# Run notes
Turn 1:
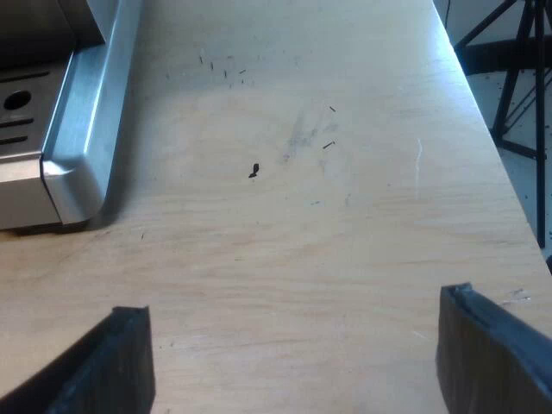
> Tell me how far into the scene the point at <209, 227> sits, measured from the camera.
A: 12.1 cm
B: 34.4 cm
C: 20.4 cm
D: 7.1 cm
B: 34.4 cm
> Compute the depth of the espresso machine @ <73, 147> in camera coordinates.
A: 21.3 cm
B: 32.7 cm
B: 32.7 cm
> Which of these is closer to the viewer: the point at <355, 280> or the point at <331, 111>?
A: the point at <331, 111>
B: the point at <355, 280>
B: the point at <355, 280>
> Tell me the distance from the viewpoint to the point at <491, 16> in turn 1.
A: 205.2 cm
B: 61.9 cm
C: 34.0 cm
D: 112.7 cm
D: 112.7 cm
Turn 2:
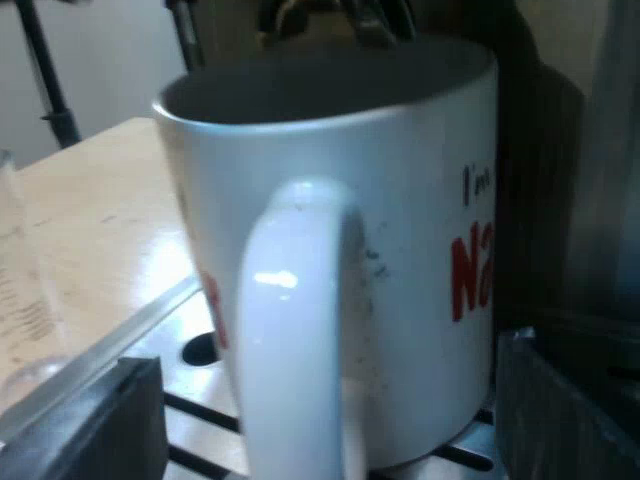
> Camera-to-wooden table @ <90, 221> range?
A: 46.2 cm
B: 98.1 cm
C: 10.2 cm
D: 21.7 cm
A: 46.2 cm
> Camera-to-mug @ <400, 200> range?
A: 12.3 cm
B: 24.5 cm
A: 12.3 cm
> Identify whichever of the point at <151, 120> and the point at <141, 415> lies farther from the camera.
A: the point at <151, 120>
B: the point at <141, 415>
A: the point at <151, 120>
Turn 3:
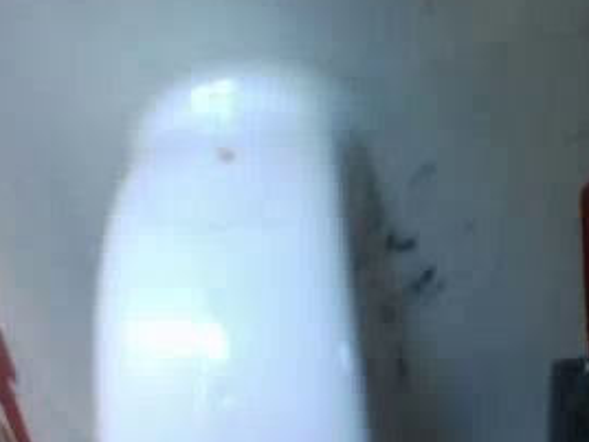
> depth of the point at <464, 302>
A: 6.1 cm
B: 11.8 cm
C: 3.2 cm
B: 11.8 cm
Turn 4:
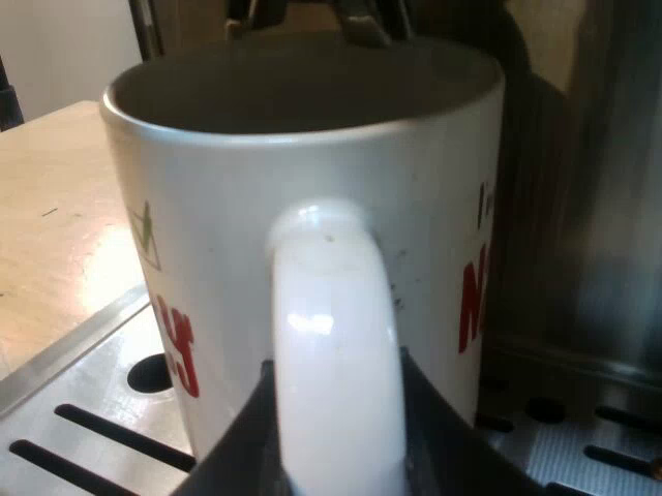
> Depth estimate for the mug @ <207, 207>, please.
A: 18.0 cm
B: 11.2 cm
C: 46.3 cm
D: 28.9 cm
B: 11.2 cm
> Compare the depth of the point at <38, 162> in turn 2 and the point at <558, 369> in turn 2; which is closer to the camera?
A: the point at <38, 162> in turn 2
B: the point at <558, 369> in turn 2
B: the point at <558, 369> in turn 2
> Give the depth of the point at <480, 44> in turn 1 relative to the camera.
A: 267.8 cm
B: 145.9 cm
B: 145.9 cm
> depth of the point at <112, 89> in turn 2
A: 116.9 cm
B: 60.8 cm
A: 116.9 cm
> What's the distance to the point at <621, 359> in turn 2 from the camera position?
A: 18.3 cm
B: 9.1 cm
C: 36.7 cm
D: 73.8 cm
A: 18.3 cm
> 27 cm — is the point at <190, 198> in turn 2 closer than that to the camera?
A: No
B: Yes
B: Yes
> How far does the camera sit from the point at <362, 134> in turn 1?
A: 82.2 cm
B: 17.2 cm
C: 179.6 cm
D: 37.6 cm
D: 37.6 cm
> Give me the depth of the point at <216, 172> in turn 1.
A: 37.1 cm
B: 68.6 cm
A: 37.1 cm
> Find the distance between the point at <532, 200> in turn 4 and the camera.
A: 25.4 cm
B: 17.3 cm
B: 17.3 cm
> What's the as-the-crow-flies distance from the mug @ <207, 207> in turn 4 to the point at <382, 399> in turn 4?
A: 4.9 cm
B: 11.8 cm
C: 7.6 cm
A: 4.9 cm
